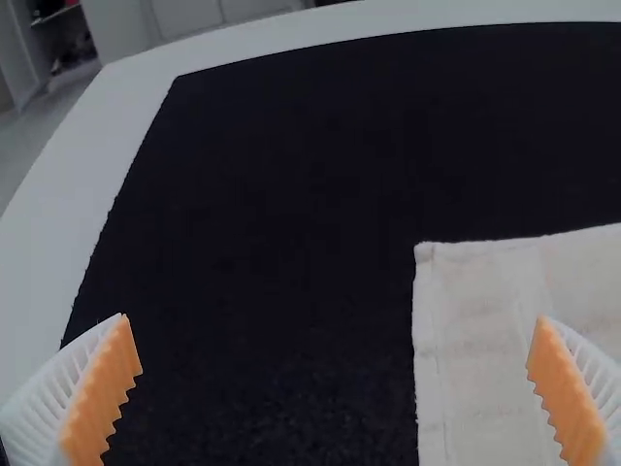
Could you estimate how far the towel at 485,340 is from the camera? Write numbers in words. Twelve inches.
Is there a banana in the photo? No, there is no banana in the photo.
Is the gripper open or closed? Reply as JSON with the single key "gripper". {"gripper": "open"}
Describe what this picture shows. A gripper with ribbed orange and white fingers is held over a white surface with a black mat and a cream-coloured cloth on it.
camera distance: pixel 64,315 less than pixel 188,444? Write 1 for yes and 0 for no. 0
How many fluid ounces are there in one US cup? There are 8 US fluid ounces in one US cup.
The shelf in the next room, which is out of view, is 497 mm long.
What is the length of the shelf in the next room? 497 mm
